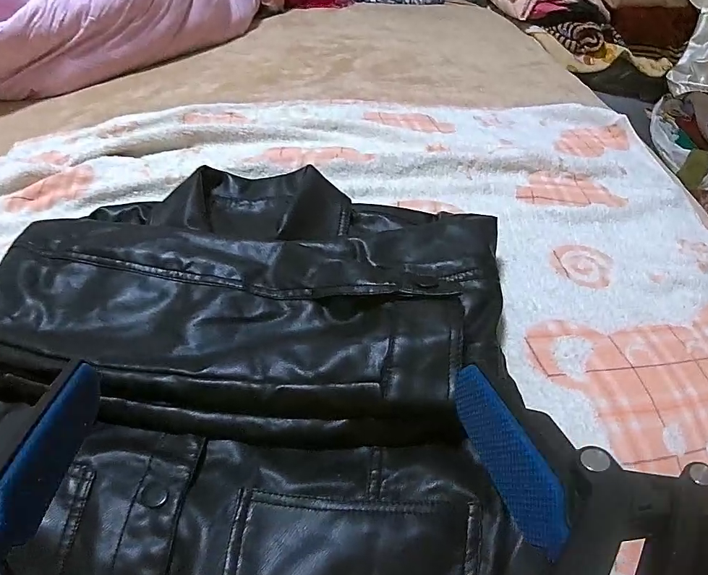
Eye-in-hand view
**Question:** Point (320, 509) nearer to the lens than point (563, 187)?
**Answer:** Yes.

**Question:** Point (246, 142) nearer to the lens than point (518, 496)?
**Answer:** No.

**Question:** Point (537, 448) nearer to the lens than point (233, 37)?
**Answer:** Yes.

